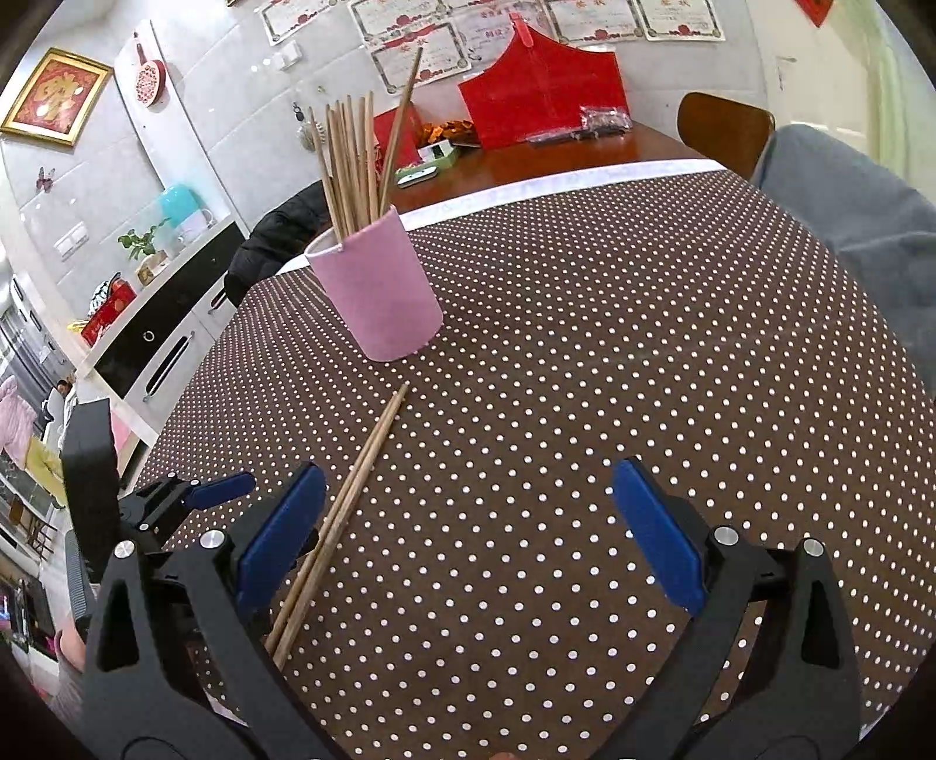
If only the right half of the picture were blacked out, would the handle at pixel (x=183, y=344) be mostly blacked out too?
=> No
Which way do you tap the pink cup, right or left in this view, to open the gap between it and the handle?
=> Right
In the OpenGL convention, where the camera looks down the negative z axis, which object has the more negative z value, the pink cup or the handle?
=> The handle
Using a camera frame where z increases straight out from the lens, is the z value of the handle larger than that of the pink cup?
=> Yes
